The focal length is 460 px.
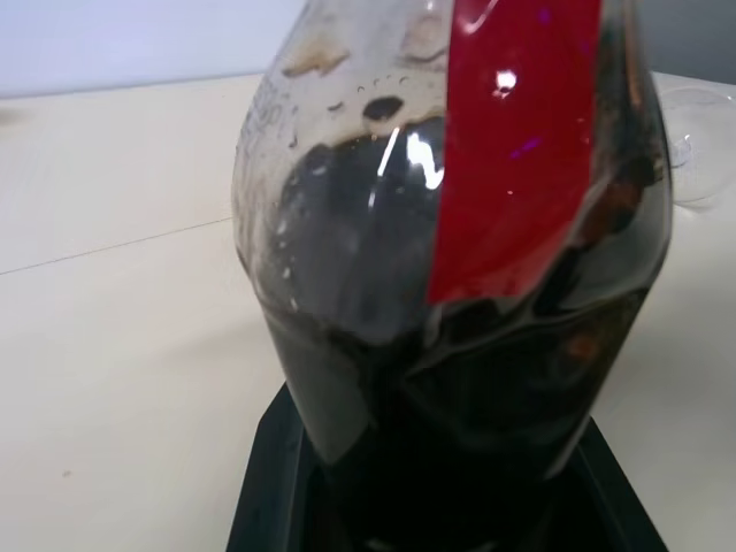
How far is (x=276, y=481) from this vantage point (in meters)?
0.063

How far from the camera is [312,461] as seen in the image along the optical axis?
61mm

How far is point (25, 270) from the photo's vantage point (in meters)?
0.234

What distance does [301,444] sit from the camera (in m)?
0.063

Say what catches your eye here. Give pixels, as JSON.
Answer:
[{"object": "bottle", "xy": [460, 254]}, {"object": "red label strip", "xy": [512, 138]}, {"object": "drink", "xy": [483, 368]}, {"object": "wine glass", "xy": [697, 143]}]
